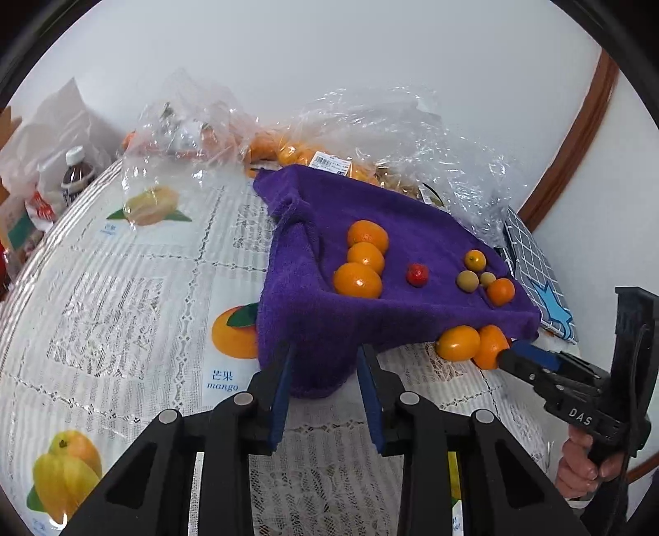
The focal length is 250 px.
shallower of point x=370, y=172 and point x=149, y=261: point x=149, y=261
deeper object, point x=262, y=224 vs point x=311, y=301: point x=262, y=224
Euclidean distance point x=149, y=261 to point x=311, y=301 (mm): 128
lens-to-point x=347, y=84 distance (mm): 335
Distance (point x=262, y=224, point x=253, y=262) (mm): 58
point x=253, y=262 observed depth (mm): 195
